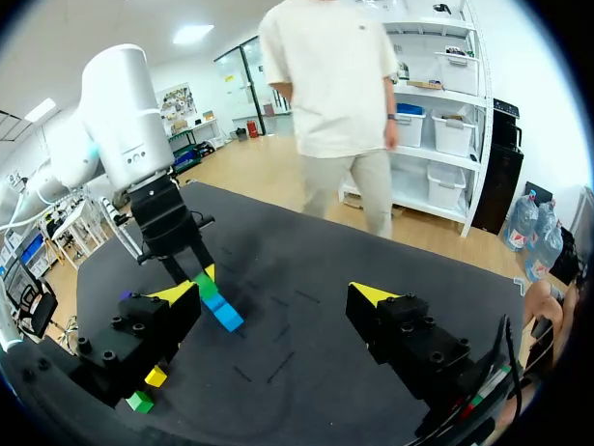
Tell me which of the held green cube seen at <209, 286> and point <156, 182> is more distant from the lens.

The held green cube seen at <209, 286>.

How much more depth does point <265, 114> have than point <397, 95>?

~246.0cm.

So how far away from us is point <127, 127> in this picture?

~14.5cm.

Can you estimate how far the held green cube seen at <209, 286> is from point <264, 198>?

~174.5cm.

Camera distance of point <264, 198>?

~200.6cm.

